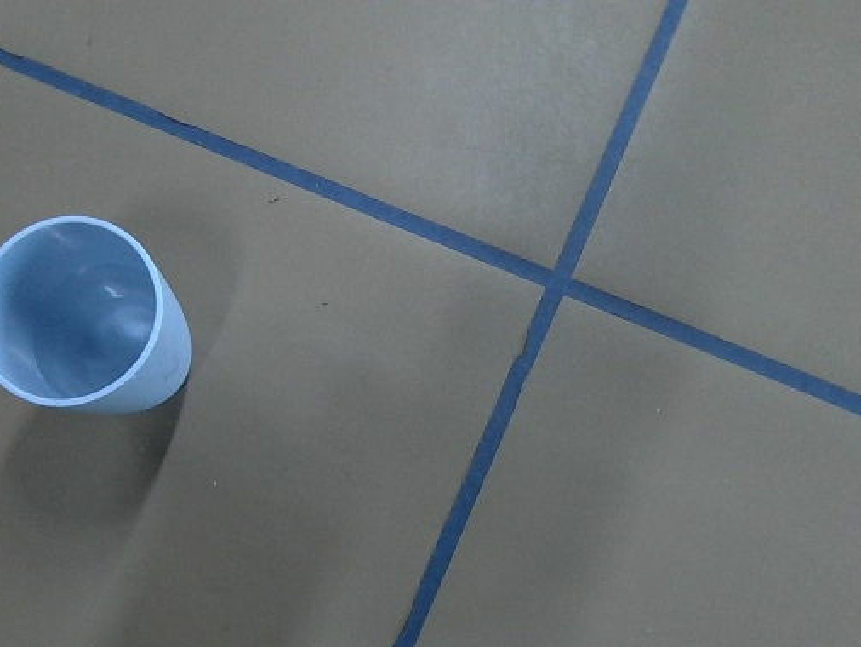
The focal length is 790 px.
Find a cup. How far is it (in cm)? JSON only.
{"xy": [79, 324], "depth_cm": 40.1}
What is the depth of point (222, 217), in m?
0.43
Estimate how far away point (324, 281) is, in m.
0.42
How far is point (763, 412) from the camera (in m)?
0.41
